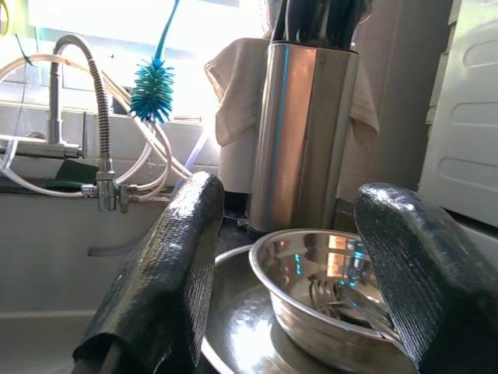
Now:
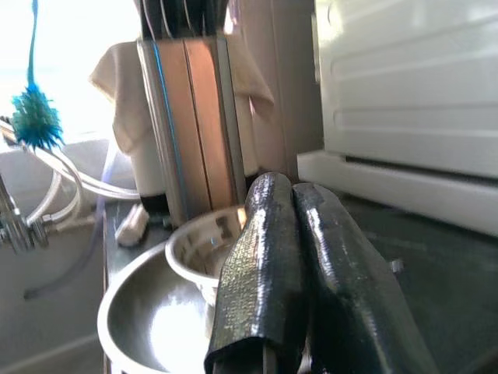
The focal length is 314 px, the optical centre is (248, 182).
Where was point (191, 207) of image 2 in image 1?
[272, 216]
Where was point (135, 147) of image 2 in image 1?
[230, 142]
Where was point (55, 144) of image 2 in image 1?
[161, 120]
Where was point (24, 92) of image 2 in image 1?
[150, 65]
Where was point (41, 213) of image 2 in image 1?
[125, 180]
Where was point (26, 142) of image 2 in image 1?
[137, 112]
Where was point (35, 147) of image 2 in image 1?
[143, 119]
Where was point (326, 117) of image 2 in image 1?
[429, 162]
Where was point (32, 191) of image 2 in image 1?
[122, 157]
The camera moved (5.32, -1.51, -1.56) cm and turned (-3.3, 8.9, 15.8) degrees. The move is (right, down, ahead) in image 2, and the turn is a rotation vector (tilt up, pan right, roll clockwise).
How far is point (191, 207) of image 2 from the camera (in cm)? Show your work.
Same point in image 1: (272, 216)
Lens distortion: small
Corrected for the turn = (272, 216) rotated by (3.3, -8.9, -15.8) degrees = (230, 197)
Shift in x = 230 - 191 = 39 px
Pixels from centre = 230 - 248 = -18 px
Depth = (focal length × move right - pixels from centre × move ahead) / shift = (314 × 5.32 - (-18) × (-1.56)) / 39 = (1670.48 - 28.08) / 39 = 1642.4 / 39 = 42.1 cm
